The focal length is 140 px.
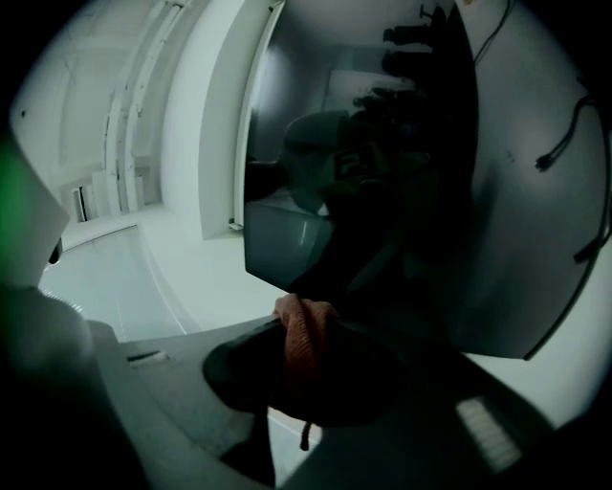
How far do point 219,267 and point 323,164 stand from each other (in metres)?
0.504

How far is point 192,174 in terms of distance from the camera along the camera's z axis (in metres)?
0.492

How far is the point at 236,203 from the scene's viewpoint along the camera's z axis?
2.072ft

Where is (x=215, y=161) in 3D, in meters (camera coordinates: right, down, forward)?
(-0.390, -0.350, 0.505)

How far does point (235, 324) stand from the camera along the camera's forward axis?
0.272 metres

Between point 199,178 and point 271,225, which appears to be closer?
point 271,225

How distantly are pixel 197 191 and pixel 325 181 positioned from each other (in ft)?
2.158

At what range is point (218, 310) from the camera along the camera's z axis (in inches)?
12.04

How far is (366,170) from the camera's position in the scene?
0.071 metres

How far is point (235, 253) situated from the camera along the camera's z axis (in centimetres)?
55.2

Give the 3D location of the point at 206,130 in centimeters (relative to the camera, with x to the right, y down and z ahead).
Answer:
(-40.1, -44.6, 41.3)

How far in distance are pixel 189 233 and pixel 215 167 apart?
35.8 centimetres

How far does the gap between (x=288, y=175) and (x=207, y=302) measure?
390 mm

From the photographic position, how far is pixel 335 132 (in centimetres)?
7.0

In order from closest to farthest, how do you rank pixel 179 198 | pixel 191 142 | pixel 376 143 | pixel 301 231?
pixel 376 143 < pixel 301 231 < pixel 191 142 < pixel 179 198

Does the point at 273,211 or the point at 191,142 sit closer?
the point at 273,211

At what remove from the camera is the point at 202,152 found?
17.51 inches
